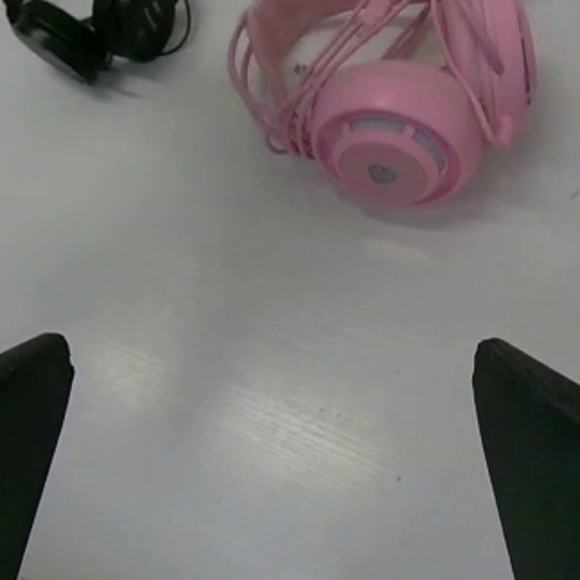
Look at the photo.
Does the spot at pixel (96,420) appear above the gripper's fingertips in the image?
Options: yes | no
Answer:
no
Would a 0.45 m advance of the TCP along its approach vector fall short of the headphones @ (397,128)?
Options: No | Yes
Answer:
No
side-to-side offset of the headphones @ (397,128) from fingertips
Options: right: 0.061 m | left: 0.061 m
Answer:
right: 0.061 m
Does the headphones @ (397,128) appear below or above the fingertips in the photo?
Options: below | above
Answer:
above
